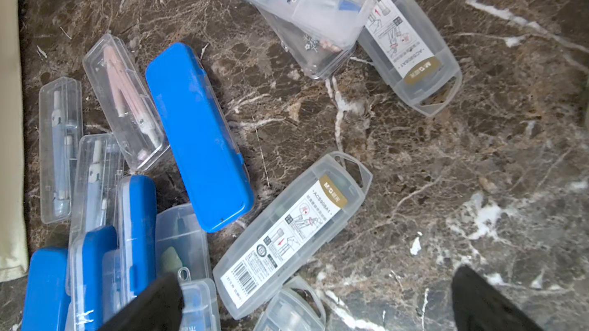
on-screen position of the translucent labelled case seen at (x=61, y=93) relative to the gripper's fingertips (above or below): above
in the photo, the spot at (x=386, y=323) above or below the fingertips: below
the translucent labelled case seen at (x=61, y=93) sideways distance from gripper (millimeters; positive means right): -275
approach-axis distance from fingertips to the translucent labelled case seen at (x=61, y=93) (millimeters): 217
